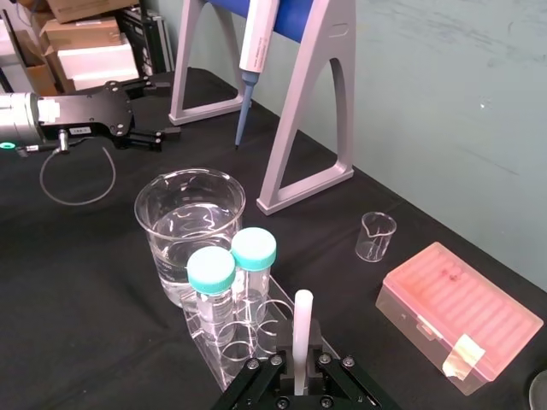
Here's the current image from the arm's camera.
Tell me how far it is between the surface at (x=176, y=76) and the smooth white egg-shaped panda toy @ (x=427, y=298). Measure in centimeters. I can't find the smooth white egg-shaped panda toy in this picture.
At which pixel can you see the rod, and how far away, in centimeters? (x=302, y=320), 14.6 centimeters
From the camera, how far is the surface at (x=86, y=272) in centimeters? 37.0 centimeters
